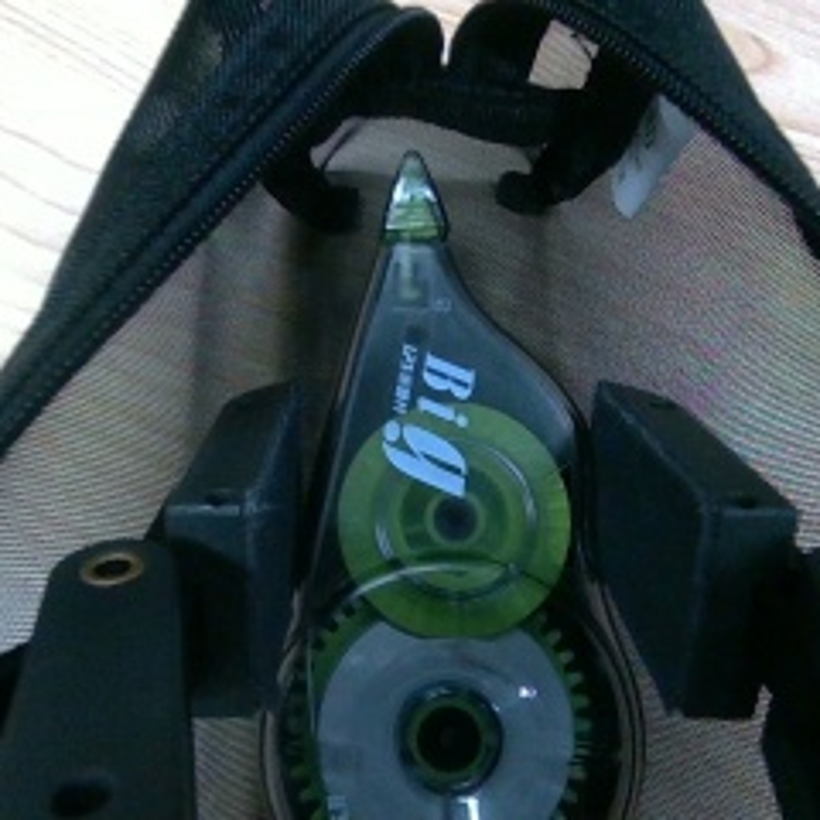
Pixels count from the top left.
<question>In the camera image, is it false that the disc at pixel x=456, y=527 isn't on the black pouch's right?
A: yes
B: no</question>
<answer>B</answer>
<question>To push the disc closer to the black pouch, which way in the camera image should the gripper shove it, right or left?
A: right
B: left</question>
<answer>A</answer>
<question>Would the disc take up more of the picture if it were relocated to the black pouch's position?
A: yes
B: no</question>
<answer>B</answer>
